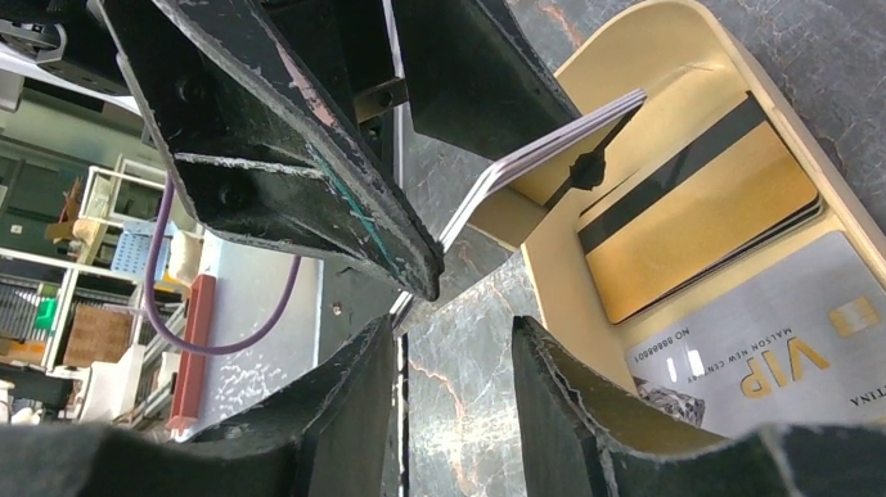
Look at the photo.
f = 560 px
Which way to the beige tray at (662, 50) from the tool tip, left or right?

right

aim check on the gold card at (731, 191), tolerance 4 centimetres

no

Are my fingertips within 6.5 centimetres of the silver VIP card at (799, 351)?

no

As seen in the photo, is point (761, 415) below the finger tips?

yes

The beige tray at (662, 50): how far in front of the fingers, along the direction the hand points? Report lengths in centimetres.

12.5

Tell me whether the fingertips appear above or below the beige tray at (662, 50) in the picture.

below

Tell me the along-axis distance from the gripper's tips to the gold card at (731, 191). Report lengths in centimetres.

6.1

